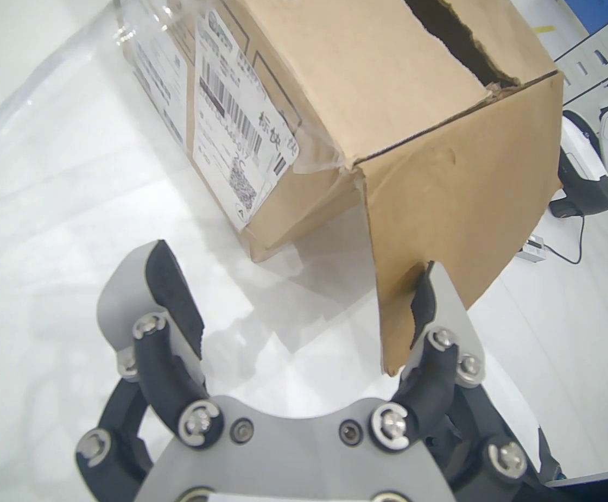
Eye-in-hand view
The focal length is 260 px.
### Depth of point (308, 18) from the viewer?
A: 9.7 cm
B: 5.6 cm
A

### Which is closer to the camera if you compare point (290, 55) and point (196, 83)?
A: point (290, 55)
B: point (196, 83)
A

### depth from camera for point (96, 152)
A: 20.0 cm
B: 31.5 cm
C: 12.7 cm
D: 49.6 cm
A

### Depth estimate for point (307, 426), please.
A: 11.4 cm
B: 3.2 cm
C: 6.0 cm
C

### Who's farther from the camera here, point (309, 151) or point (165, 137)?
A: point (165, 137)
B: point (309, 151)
A

